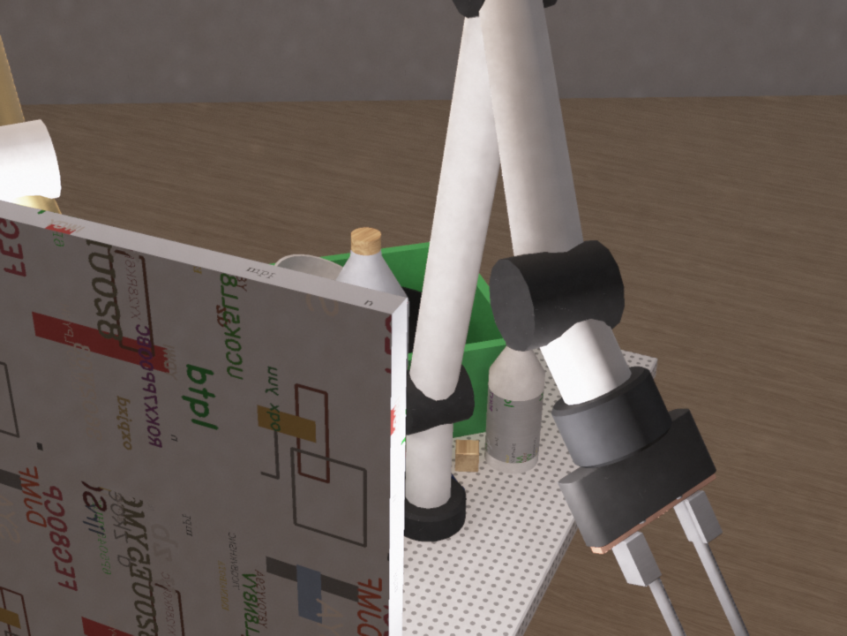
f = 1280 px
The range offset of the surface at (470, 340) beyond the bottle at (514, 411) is 0.22m.
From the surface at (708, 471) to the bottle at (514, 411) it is 0.53m.
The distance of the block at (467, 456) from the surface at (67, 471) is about 0.63m.
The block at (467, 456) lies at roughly 1.44m from the camera.
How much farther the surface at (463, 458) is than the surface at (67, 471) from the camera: 0.55m.
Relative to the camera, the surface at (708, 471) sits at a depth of 0.89m.
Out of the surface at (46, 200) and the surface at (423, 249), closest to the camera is the surface at (46, 200).
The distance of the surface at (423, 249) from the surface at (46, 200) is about 0.69m.
